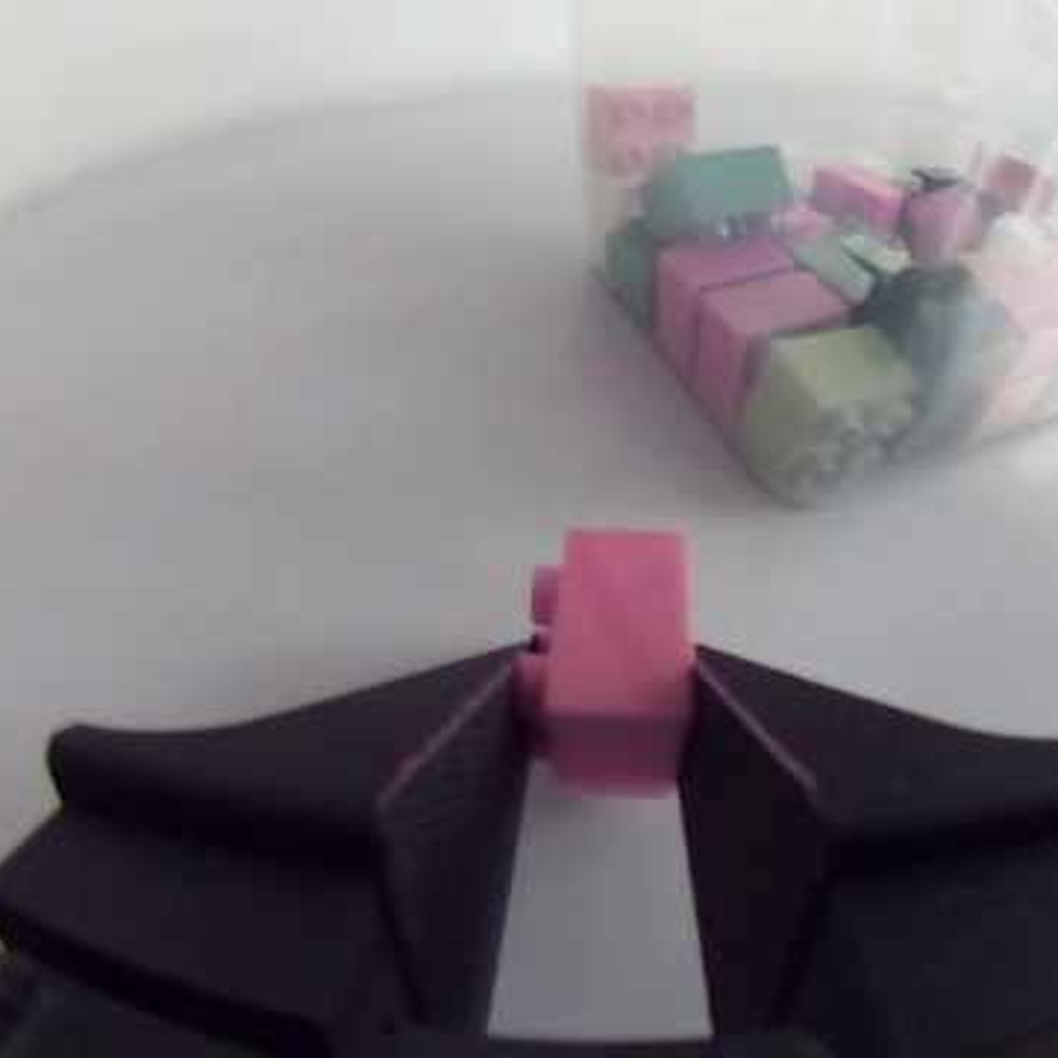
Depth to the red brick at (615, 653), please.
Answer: The camera is 9.0 centimetres from the red brick at (615, 653).
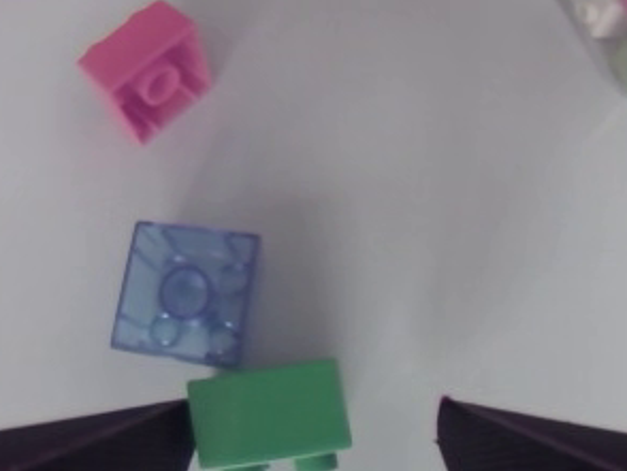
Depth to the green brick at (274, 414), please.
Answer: The camera is 9.5 centimetres from the green brick at (274, 414).
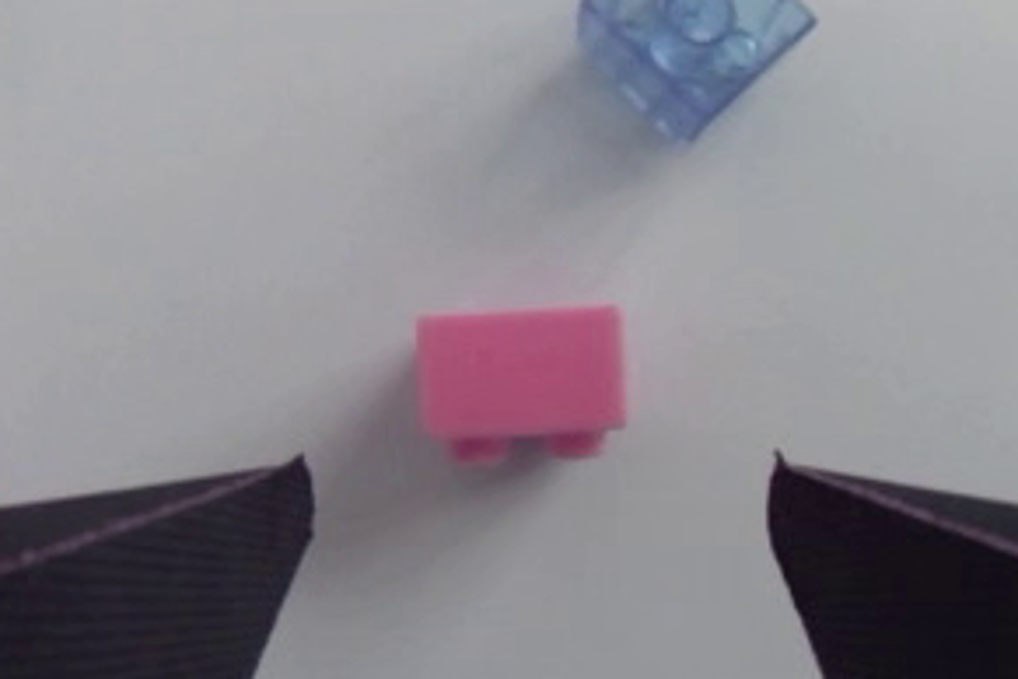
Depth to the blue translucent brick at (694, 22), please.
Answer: The camera is 13.5 centimetres from the blue translucent brick at (694, 22).
